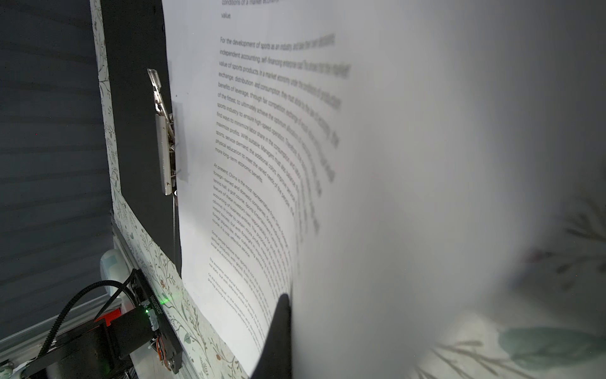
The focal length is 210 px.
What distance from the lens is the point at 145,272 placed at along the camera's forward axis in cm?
41.9

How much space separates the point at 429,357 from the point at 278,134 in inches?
4.98

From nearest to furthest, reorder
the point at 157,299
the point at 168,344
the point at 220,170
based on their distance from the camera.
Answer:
the point at 220,170
the point at 168,344
the point at 157,299

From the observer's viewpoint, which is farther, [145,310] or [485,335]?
[145,310]

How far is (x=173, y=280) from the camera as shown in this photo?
319 millimetres

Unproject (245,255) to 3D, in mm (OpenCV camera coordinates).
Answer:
(-39, 53, 173)

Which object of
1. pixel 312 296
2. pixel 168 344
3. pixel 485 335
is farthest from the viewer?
pixel 168 344

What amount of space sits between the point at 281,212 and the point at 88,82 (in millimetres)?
542

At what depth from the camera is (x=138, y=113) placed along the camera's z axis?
28.6cm

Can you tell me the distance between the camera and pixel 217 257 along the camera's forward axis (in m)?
0.204

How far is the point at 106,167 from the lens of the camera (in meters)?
0.512

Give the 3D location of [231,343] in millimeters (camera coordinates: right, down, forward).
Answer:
(-65, 158, 226)

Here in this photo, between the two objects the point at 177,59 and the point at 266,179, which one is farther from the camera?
the point at 177,59

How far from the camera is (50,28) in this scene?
1.207ft

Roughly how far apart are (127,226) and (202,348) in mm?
304

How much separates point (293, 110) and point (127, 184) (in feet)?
1.297

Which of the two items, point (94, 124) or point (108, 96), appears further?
point (94, 124)

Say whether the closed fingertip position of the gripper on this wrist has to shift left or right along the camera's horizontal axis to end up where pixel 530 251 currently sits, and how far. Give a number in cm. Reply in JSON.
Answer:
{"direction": "right", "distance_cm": 8.2}

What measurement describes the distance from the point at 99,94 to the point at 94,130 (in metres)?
0.076

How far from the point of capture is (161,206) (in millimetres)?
286

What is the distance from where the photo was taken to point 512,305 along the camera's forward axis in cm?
7.8

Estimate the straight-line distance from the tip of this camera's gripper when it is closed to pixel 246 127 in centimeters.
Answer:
10.0

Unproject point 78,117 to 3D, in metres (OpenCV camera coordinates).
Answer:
(-0.444, -0.132, 0.440)

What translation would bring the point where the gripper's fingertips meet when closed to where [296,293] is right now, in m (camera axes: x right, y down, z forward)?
(0.003, 0.018, 0.050)

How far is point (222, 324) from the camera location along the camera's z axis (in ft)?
0.753

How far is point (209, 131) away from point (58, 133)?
0.489 m

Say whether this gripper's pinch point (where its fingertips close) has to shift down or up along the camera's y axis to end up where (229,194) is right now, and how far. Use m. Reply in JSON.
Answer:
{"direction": "up", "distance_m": 0.044}
